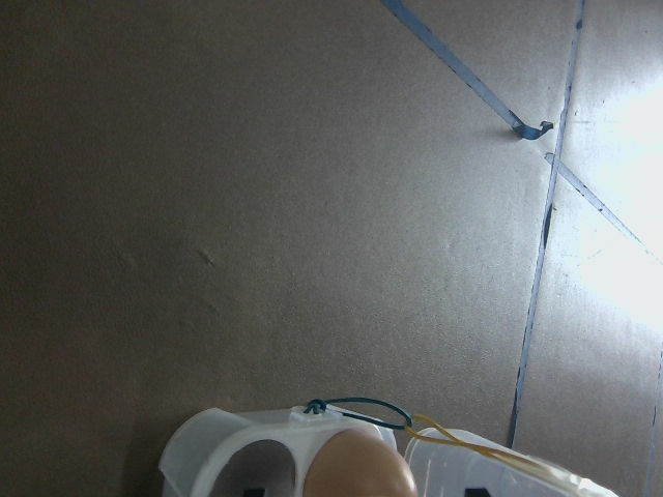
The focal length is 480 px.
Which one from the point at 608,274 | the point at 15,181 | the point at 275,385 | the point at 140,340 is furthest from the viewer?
the point at 608,274

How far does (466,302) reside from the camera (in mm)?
327

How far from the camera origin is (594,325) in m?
0.483

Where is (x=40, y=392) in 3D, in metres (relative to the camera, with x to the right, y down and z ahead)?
(-0.096, 0.047, 0.158)

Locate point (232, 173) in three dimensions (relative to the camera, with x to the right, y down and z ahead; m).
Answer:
(-0.042, -0.033, 0.203)

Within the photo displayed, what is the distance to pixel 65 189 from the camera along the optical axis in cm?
16.1

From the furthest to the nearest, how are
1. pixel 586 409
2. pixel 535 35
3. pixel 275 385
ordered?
pixel 586 409 > pixel 535 35 > pixel 275 385

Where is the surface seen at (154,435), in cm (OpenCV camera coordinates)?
(-6.8, 7.0, 18.4)

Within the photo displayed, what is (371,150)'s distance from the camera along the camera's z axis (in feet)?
0.853

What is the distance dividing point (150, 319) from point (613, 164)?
0.503 m

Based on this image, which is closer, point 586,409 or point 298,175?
point 298,175

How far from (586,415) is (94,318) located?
47.8 cm

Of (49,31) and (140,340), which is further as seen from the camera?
(140,340)

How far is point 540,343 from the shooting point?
0.403 metres

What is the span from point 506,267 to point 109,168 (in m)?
0.286

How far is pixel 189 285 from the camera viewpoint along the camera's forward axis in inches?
7.54

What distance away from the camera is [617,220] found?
0.522 m

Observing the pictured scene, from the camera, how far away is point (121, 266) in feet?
0.572

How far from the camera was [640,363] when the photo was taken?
23.37 inches

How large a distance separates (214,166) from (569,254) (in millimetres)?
357

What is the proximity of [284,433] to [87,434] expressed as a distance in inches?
2.74

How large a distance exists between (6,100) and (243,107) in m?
0.087

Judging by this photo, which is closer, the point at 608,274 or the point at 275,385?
the point at 275,385
